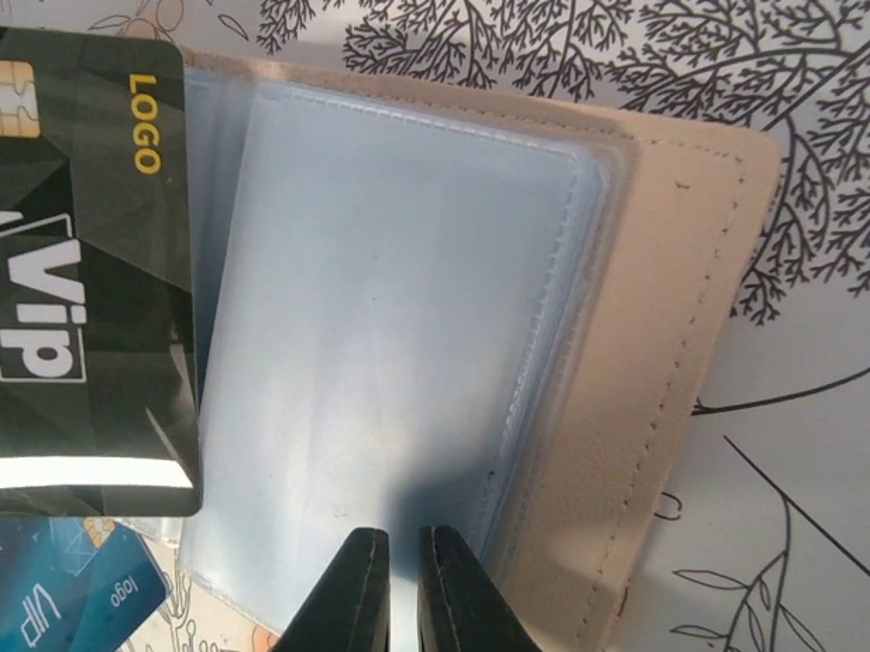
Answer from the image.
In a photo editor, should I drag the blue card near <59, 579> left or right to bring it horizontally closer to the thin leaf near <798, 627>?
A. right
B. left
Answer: A
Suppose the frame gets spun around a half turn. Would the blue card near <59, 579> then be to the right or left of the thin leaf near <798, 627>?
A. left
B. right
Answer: B
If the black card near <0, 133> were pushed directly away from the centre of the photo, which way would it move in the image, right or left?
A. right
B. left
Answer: B
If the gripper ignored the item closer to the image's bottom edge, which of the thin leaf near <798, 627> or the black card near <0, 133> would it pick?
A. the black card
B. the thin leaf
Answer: A
